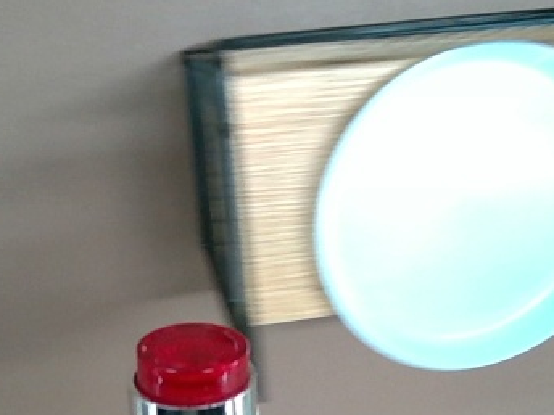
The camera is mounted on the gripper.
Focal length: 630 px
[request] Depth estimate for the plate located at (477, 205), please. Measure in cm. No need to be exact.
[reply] Roughly 37 cm.
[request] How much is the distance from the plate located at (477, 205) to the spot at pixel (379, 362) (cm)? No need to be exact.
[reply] Roughly 25 cm.
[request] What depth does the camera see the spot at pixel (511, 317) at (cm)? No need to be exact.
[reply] Roughly 39 cm.
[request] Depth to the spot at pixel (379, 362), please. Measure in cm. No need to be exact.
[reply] Roughly 57 cm.
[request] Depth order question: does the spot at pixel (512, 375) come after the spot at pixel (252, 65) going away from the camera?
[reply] Yes.
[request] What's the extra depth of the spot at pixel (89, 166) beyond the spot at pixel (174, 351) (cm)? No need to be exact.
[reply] Roughly 35 cm.
